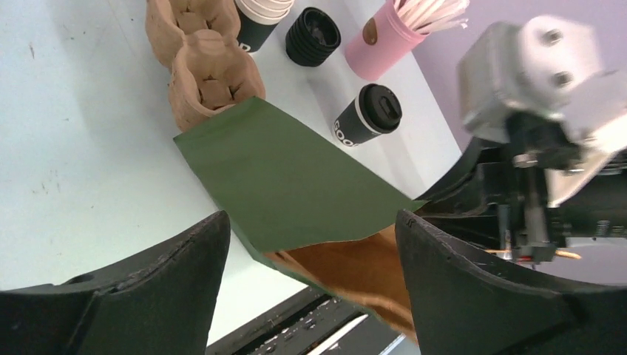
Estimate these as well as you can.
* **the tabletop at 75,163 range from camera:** 38.8 cm.
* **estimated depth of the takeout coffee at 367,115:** 51.9 cm.
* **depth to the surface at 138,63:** 46.5 cm.
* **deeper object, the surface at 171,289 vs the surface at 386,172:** The surface at 386,172.
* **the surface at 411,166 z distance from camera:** 70.5 cm.
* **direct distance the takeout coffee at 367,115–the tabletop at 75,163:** 41.2 cm.
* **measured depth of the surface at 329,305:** 50.3 cm.
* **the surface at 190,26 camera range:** 44.1 cm.
